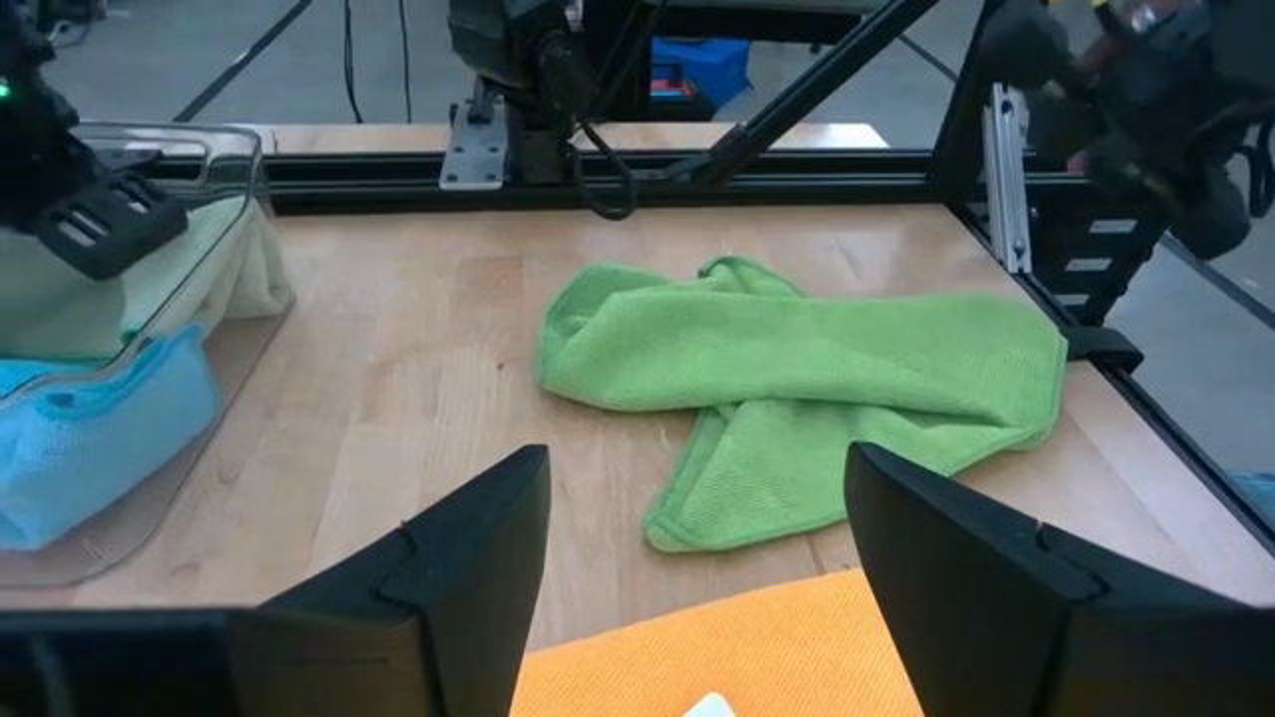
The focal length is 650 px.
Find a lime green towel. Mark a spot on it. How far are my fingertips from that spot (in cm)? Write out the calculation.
Where the fingertips would meet: at (702, 476), depth ~ 11.0 cm
Lime green towel: at (923, 375), depth ~ 38.1 cm
Forward = object depth - fingertip depth = 38.1 - 11.0 = 27.1 cm
Right of the fingertips ~ 15.6 cm
Down from the fingertips ~ -1.2 cm
Total distance = sqrt(forward**2 + right**2 + down**2) = sqrt(27.1**2 + 15.6**2 + (-1.2)**2) = 31.3 cm
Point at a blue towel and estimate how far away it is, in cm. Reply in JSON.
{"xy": [94, 431], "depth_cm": 28.8}
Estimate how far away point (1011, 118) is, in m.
0.509
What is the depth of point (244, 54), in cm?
305.3
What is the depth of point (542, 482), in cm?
9.6
